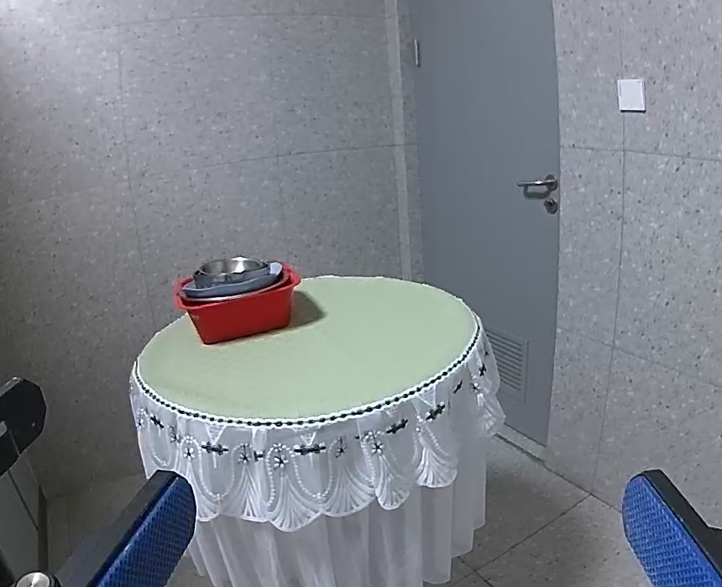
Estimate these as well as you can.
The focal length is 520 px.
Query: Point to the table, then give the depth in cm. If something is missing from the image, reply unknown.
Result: (333,353), 75 centimeters
